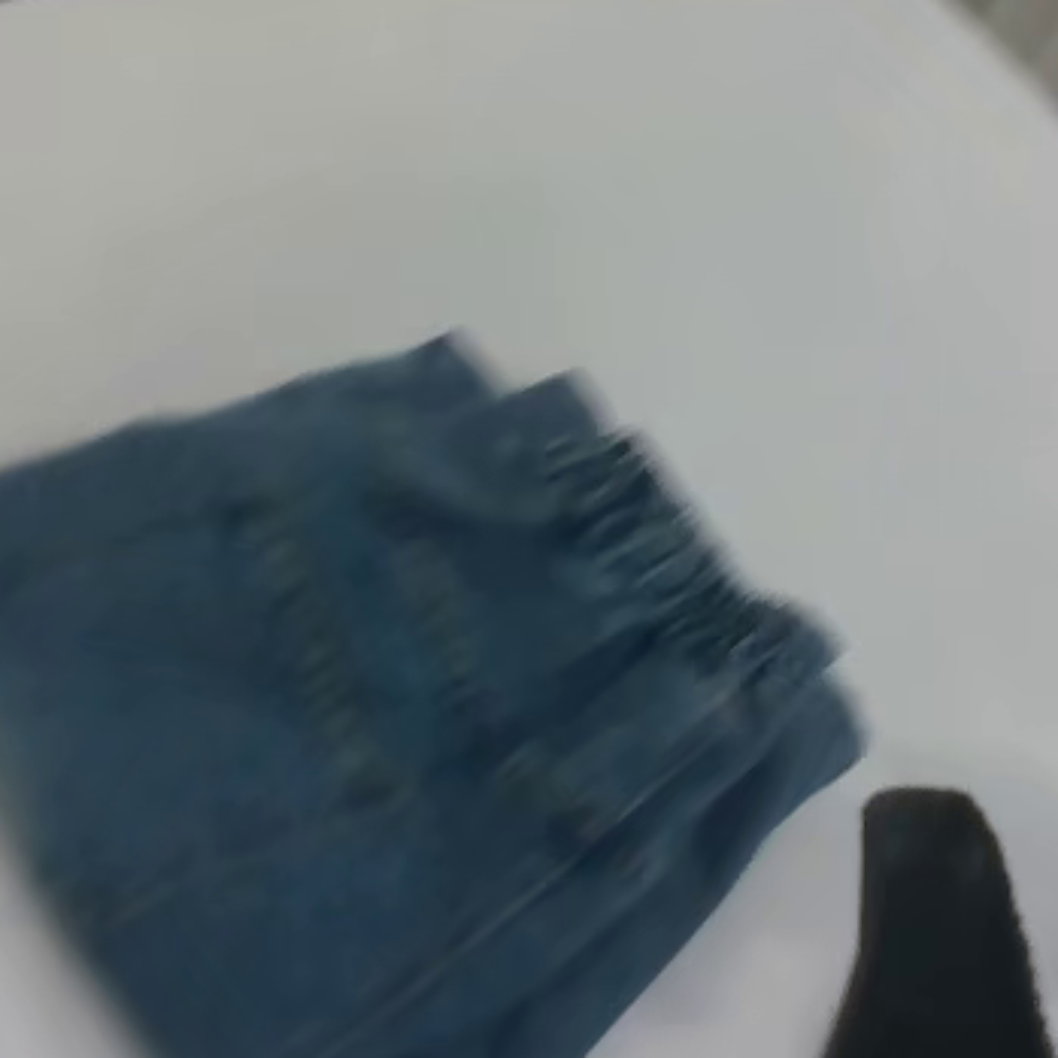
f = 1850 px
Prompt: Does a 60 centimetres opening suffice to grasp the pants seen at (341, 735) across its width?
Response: yes

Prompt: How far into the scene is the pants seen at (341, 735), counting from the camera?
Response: approx. 597 millimetres

